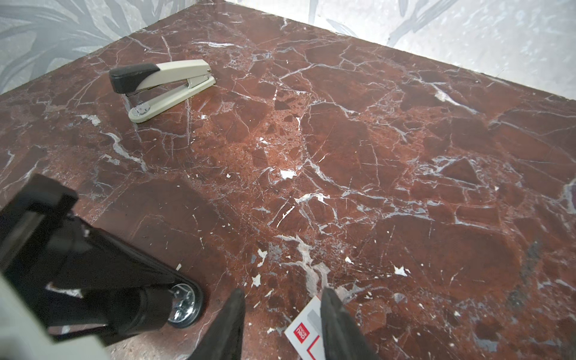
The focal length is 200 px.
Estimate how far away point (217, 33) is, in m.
0.485
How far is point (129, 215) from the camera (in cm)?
24.3
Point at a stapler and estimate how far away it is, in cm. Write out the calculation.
Location: (136, 78)
Edges: (127, 96), (196, 59)
Size in the image = √((196 - 127)² + (96 - 59)²) = 78 px
True size ≈ 12.2 cm
Depth = focal length × true size / size in the image = 200 × 12.2 / 78 = 31.3 cm
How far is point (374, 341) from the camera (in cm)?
17.3
